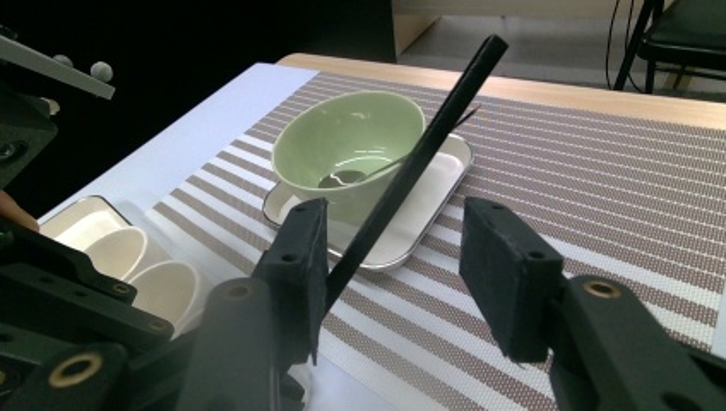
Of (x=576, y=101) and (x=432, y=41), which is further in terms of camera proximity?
(x=432, y=41)

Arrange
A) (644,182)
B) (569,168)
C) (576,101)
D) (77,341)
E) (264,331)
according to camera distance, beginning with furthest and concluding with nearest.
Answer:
(576,101) → (569,168) → (644,182) → (77,341) → (264,331)

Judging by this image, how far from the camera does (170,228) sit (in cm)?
37.1

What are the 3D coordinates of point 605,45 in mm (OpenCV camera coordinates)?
(1015, -663, 1539)

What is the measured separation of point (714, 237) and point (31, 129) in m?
0.349

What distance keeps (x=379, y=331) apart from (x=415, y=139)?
148 millimetres

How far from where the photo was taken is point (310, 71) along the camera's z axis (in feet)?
1.756

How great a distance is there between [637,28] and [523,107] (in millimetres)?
792

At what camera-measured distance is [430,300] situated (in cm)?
25.1

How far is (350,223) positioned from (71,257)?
196mm

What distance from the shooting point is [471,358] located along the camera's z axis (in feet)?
0.719

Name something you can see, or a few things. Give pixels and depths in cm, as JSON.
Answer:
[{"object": "small tray", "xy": [428, 213], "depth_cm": 29.8}, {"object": "green bowl", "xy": [350, 144], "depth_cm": 34.4}]

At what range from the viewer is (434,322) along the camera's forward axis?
0.240 m

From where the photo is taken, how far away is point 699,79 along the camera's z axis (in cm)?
123.2

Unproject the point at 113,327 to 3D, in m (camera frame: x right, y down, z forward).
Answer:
(-0.076, 0.038, 0.113)

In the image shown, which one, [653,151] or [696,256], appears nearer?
[696,256]

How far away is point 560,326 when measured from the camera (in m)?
0.070

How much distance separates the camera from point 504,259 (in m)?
0.079
